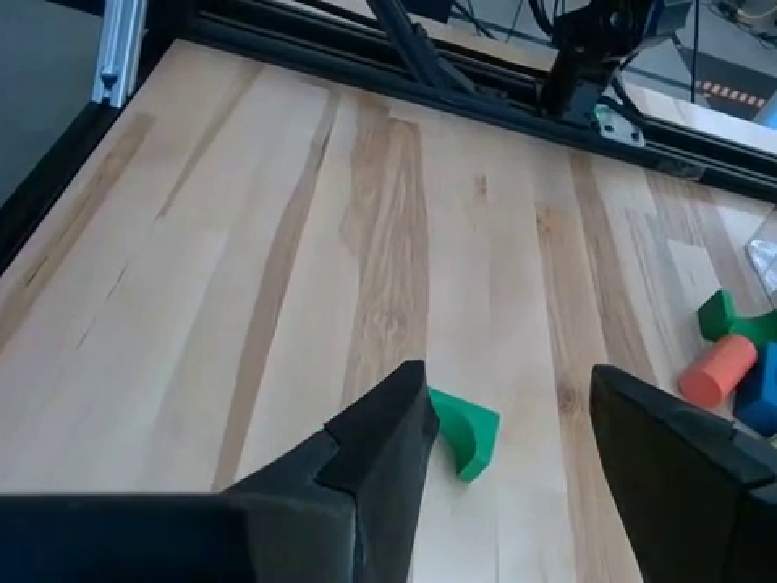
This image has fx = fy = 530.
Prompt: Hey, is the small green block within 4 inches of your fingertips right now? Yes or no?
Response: no

